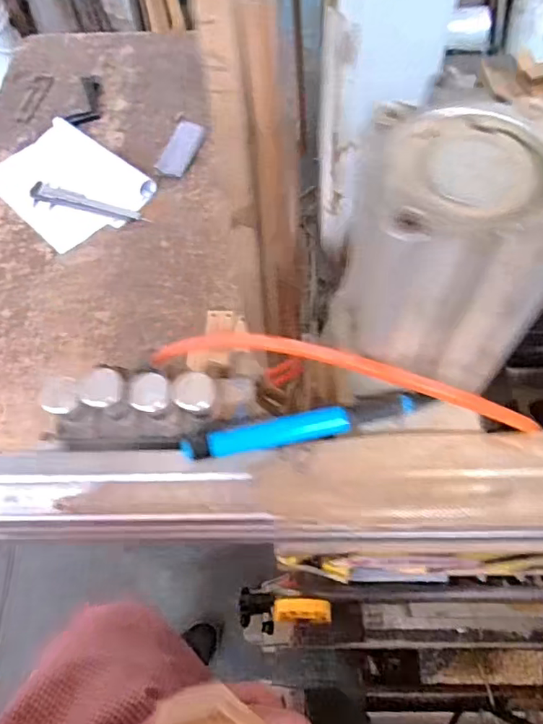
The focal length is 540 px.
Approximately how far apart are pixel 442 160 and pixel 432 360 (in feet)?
0.29

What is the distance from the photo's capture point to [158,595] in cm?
125.0

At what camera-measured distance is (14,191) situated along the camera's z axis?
1.10 meters

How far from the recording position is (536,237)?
17.0 cm

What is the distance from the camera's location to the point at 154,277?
3.250ft

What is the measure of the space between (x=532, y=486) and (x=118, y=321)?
2.695 ft

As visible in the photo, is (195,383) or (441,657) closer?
(195,383)

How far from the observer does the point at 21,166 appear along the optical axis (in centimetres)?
113.0

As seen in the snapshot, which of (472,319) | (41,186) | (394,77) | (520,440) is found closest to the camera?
(472,319)

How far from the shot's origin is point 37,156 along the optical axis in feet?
3.74

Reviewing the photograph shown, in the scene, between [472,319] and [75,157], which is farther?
[75,157]

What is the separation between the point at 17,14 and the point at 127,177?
1712 mm

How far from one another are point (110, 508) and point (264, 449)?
8.2 centimetres

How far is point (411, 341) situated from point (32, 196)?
107.3cm

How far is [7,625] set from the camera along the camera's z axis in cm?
126.0

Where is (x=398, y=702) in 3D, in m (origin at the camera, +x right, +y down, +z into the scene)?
(0.185, 0.495, 0.782)

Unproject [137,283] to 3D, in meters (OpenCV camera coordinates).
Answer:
(-0.246, -0.144, 0.988)

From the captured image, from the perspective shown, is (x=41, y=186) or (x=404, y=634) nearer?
(x=404, y=634)

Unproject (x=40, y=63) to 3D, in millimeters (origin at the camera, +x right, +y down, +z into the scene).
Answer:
(-552, -710, 1281)

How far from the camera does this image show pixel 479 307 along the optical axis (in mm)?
206

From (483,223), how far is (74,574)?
138.1 centimetres

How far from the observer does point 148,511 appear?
26.3 centimetres

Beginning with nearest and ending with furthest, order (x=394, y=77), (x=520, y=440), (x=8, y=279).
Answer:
(x=520, y=440) < (x=394, y=77) < (x=8, y=279)
